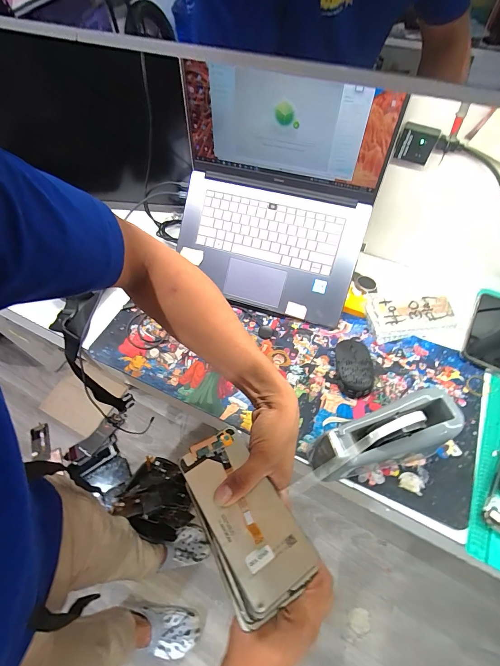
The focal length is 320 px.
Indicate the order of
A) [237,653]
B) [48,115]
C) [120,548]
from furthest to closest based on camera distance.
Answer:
1. [48,115]
2. [120,548]
3. [237,653]

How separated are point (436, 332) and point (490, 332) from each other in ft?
0.884

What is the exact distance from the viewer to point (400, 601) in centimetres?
100.4

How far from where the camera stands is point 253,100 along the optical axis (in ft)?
1.655

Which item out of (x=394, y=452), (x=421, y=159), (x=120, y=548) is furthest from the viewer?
(x=120, y=548)

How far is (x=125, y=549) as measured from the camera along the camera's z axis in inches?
29.57

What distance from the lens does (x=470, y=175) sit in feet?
1.724

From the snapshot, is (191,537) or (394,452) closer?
(394,452)

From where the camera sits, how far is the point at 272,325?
0.636 m

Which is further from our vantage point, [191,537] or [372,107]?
[191,537]

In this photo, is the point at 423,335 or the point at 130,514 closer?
the point at 423,335

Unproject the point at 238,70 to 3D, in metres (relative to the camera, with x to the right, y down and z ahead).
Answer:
(-0.016, -0.376, 0.463)

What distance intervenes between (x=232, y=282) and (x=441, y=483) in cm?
48.2

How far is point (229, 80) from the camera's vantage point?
0.483 meters

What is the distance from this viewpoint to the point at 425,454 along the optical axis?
19.72 inches

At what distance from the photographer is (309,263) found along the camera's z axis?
60.7 cm

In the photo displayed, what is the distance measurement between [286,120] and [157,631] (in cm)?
131.0

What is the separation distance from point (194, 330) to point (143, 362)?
27.6 cm

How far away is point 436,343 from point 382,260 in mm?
226

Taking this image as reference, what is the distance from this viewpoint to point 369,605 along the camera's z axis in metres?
1.003

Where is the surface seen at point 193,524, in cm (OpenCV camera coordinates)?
(-19.3, 65.2, 110.3)

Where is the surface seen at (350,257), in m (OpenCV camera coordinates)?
(0.182, -0.138, 0.589)

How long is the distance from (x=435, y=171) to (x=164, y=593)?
4.382 ft
